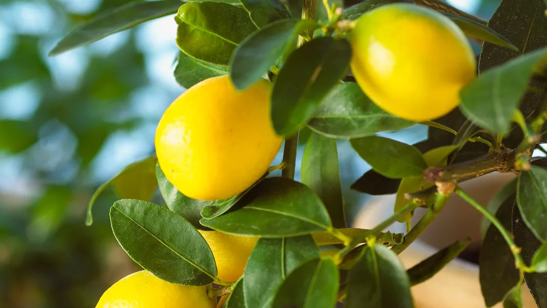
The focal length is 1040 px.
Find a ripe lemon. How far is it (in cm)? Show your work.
Pixel: (411, 61)
Edges: (356, 25), (458, 91)
Size in pixels = sqrt((458 - 356)^2 + (91 - 25)^2) = 121 px
Real size: about 4.2 cm
Distance from the camera = focal length * real size / size in pixels = 1040 * 4.2 / 121 = 36.1 cm
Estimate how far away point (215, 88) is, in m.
0.40
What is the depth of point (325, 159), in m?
0.45
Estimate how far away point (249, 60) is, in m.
0.35
